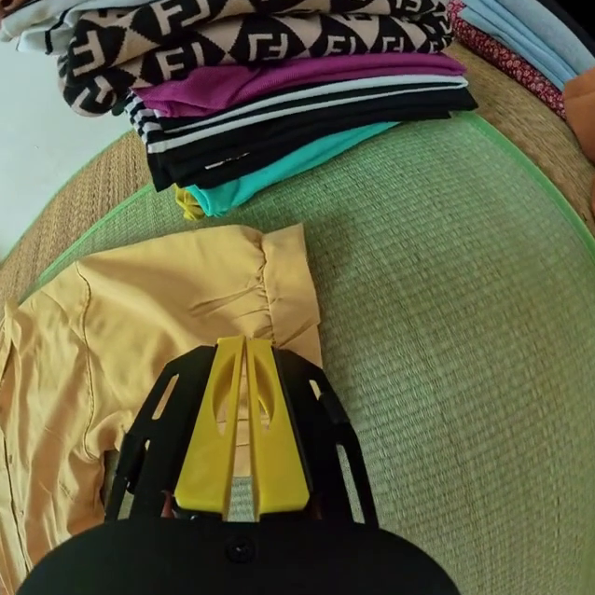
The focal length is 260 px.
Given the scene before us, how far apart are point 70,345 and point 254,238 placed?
296mm

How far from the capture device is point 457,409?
0.563 ft

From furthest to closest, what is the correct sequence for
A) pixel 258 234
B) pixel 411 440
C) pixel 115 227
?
pixel 115 227, pixel 258 234, pixel 411 440

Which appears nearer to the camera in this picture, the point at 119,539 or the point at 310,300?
the point at 119,539

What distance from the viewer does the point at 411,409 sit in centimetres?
17.8

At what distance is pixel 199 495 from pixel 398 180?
0.302 meters

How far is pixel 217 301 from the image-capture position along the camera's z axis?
23.9 centimetres

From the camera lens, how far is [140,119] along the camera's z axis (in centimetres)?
15.4

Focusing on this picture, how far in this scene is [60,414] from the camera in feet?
0.757

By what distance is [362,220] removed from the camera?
0.248m

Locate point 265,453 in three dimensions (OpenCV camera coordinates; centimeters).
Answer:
(-0.8, 4.3, 6.4)

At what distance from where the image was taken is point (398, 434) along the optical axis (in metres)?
0.173

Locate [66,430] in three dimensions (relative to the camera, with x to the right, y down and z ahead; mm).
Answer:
(-296, 163, 221)

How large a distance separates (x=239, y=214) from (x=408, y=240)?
175mm

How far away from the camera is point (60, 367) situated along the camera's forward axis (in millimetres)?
260

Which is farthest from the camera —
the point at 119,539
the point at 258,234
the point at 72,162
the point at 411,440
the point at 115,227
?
the point at 72,162

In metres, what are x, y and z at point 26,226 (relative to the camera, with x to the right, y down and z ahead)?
(-0.781, -0.269, 0.506)

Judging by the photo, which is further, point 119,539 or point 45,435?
point 45,435

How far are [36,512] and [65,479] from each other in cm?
15.6

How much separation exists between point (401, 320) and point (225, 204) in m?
0.185

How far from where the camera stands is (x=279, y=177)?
0.802ft

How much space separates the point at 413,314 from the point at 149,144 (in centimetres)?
23.0

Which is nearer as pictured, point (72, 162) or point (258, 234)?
point (258, 234)
